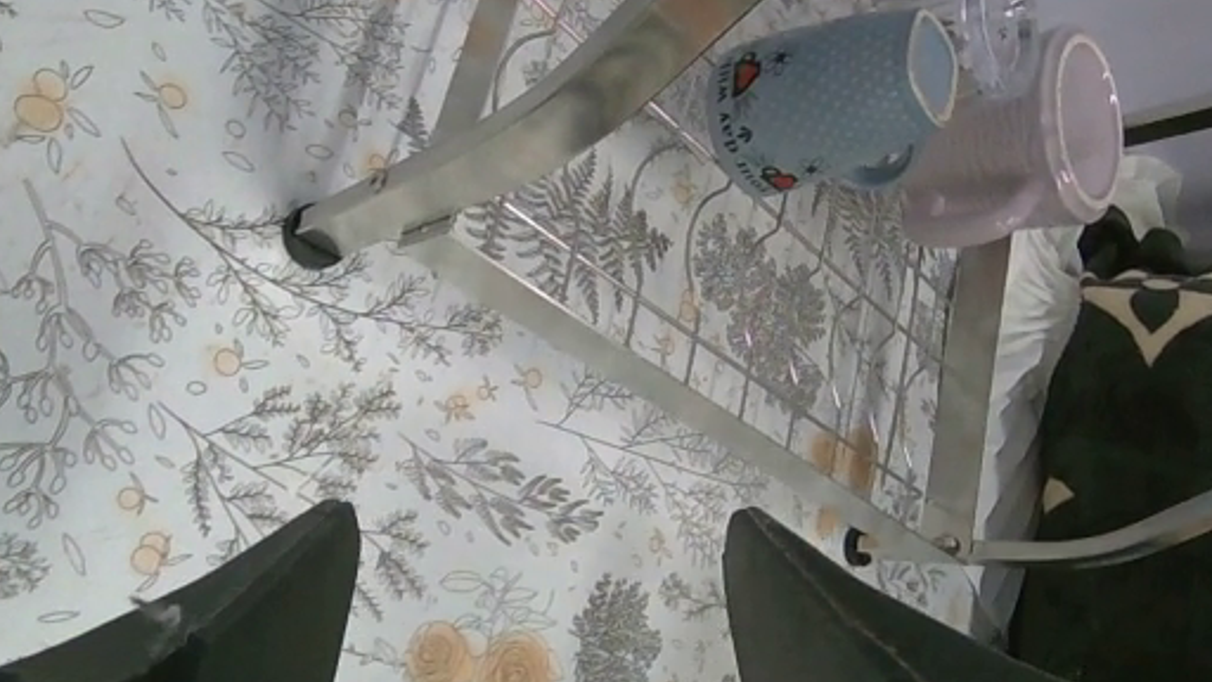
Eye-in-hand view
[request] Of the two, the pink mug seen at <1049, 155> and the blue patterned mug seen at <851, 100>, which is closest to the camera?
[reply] The blue patterned mug
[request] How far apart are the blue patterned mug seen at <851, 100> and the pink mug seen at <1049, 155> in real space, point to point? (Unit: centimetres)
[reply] 15.3 cm
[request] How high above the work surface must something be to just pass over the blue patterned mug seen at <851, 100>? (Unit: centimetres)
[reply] 13.6 cm
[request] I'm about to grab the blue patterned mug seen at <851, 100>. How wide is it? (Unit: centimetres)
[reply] 6.3 cm
